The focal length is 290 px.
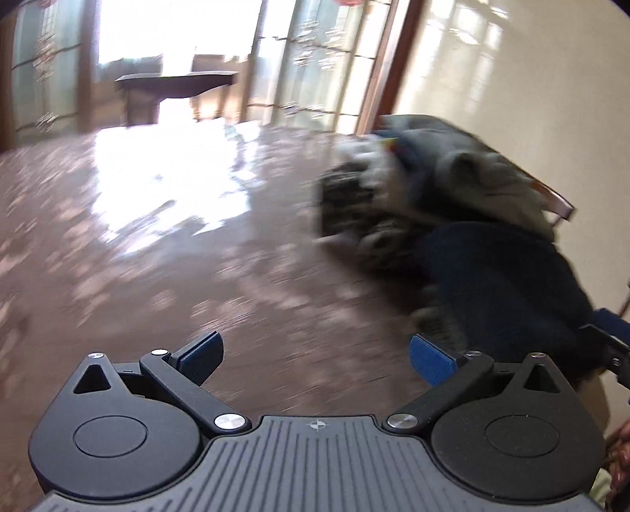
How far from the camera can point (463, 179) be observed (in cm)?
24.4

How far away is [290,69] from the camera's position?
1.922 m

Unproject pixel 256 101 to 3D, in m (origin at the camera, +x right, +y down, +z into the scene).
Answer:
(-0.460, -1.234, 2.019)

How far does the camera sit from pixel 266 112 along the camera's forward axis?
6.899ft

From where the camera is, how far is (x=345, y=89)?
7.056ft

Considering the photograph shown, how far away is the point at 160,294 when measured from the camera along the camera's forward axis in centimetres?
22.1

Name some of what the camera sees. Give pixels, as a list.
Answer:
- navy garment (500, 284)

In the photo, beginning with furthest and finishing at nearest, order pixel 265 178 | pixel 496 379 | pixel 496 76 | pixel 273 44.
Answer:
1. pixel 273 44
2. pixel 496 76
3. pixel 265 178
4. pixel 496 379

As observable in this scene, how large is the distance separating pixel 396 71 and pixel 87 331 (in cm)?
265.0

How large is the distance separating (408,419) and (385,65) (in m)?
2.676

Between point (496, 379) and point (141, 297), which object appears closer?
point (496, 379)

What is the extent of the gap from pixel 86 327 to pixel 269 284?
0.540 ft

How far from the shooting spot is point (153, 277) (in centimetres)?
23.3

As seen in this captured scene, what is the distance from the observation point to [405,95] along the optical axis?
2141mm

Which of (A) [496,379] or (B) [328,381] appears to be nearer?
(A) [496,379]

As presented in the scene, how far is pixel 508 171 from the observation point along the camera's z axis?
272mm

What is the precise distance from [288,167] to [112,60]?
2.261 meters

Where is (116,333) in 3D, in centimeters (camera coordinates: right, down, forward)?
(-15.1, 5.5, 18.1)
